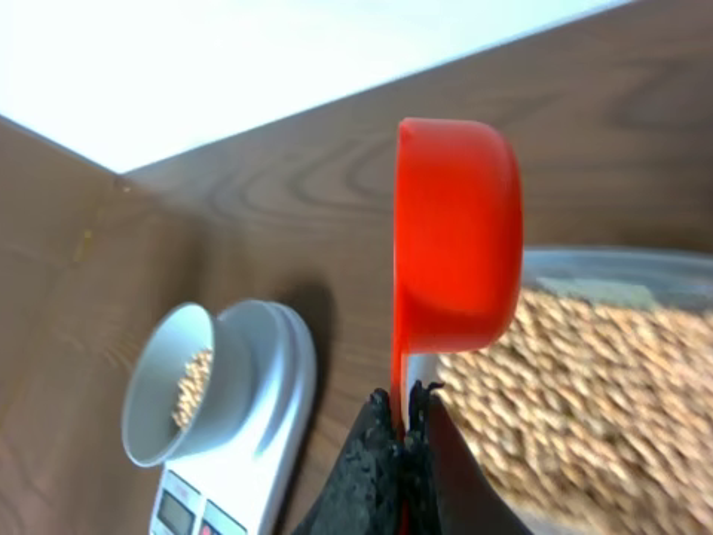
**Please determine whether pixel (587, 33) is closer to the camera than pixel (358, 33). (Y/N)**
Y

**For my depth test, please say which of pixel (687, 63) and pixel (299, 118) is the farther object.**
Between pixel (687, 63) and pixel (299, 118), the object deeper in the scene is pixel (299, 118).

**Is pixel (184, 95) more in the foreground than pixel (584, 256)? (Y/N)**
N

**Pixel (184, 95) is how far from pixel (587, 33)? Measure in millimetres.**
The vector from pixel (587, 33) to pixel (184, 95) has a length of 502 millimeters.

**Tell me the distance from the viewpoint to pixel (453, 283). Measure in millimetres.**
From the lens, pixel (453, 283) is about 94 millimeters away.

